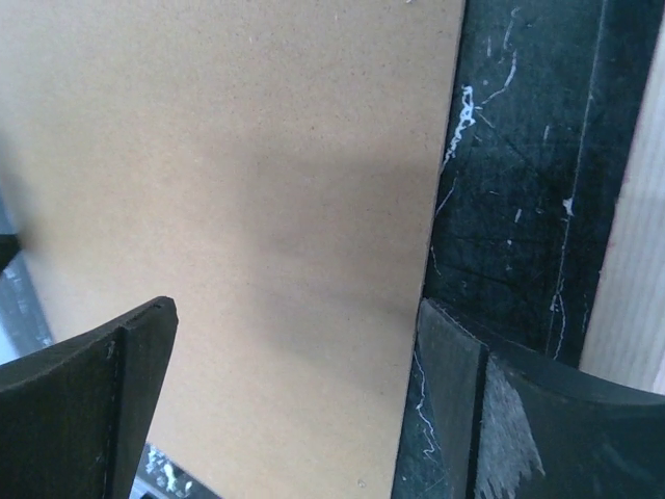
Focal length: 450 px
Depth reading at the spot at pixel (207, 452)? No need to be exact. -> approximately 30 cm
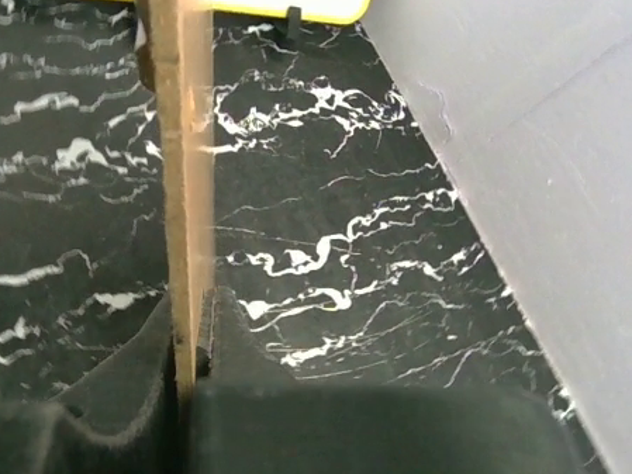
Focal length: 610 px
Depth reading at the spot at pixel (562, 96)? No need to be exact. -> approximately 53 cm
